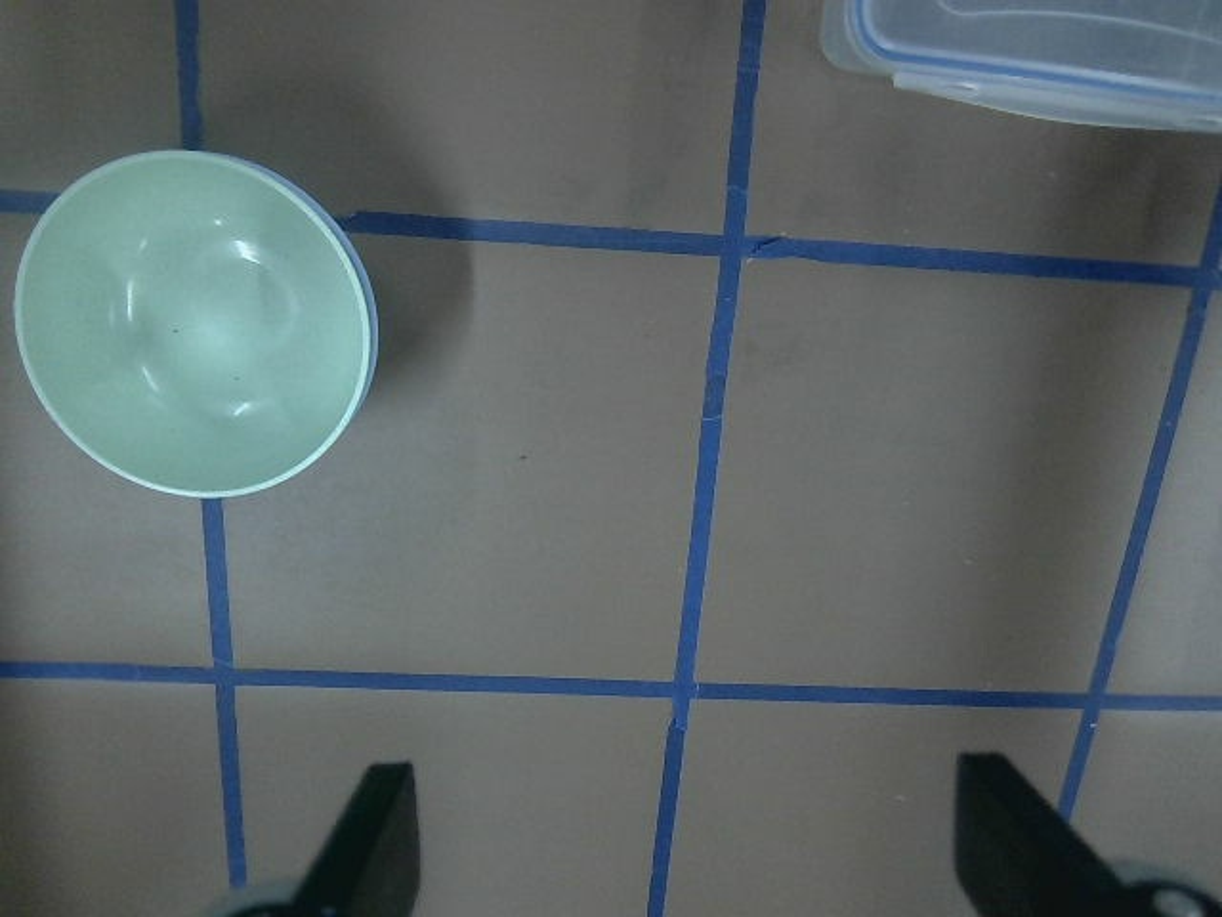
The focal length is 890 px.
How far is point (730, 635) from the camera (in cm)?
48.3
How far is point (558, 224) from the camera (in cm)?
41.2
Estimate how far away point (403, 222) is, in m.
0.410
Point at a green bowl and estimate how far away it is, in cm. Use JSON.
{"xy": [197, 316], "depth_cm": 40.5}
